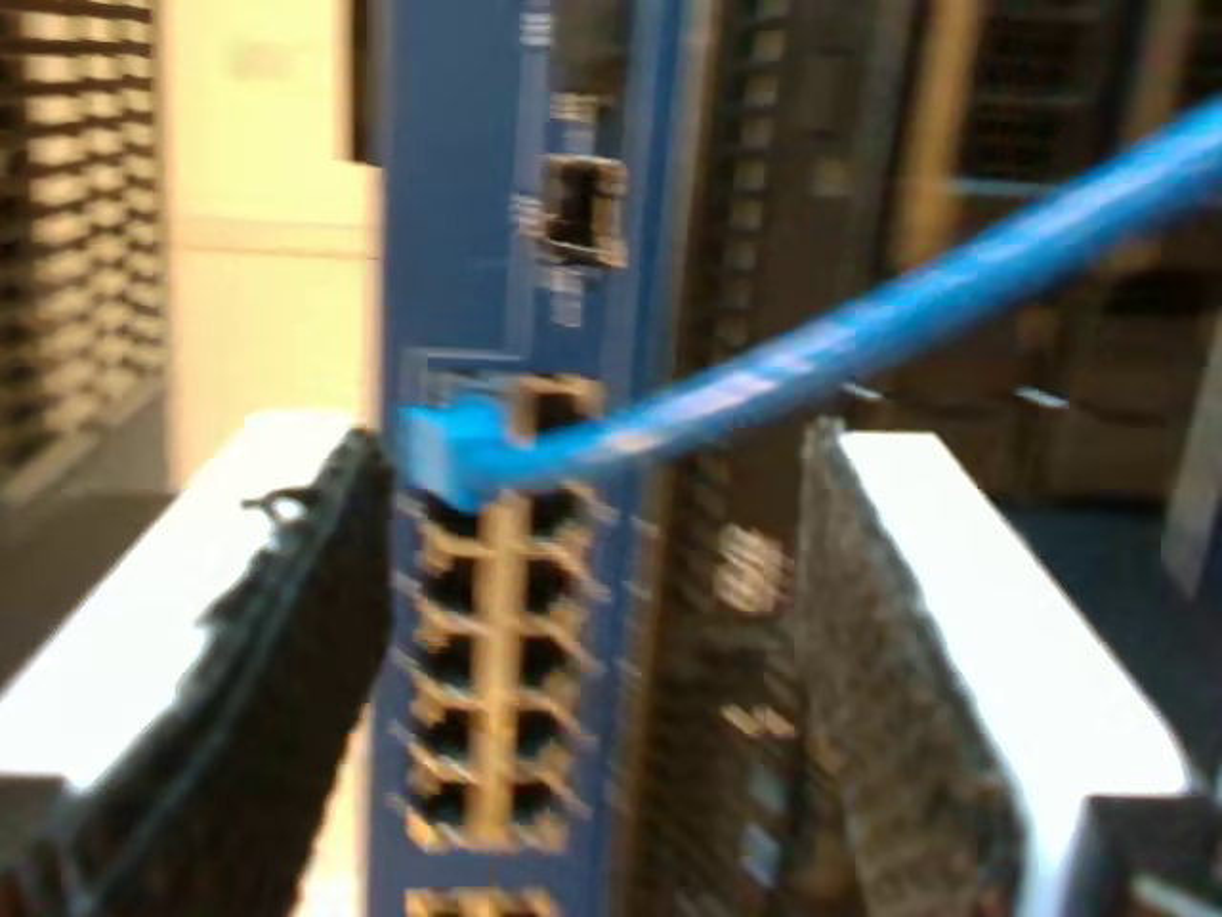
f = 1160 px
| width of the port seen at (583, 186) in scene | 0.011m |
| depth at the blue network switch seen at (531, 195) | 0.171m |
